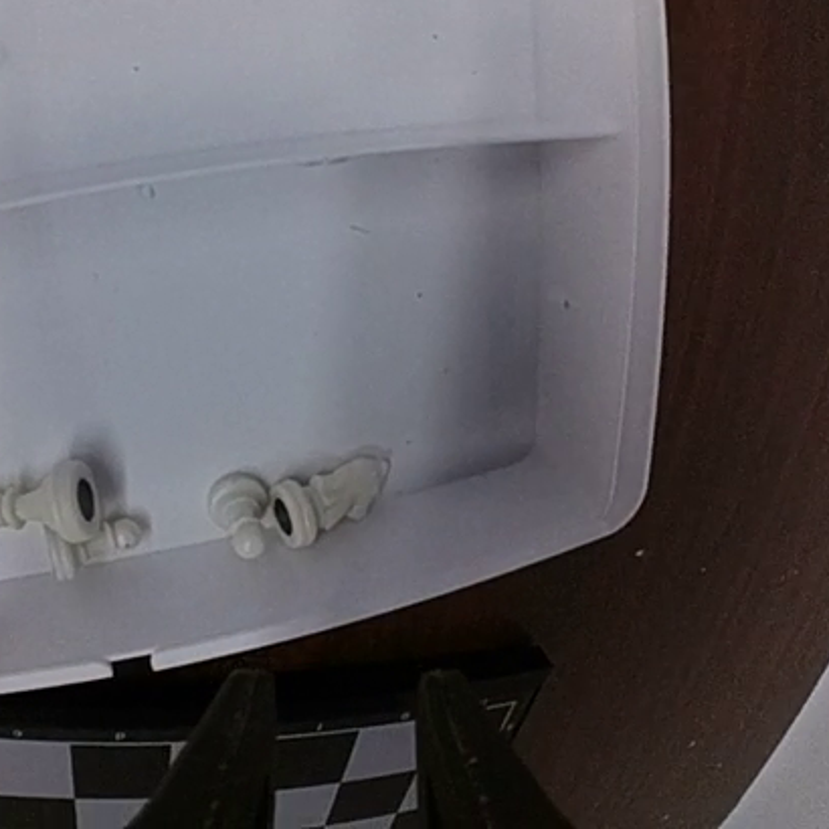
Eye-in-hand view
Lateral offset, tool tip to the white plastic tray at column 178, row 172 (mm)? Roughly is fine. It comes to 35mm left.
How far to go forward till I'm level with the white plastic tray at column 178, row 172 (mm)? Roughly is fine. Something like 80mm.
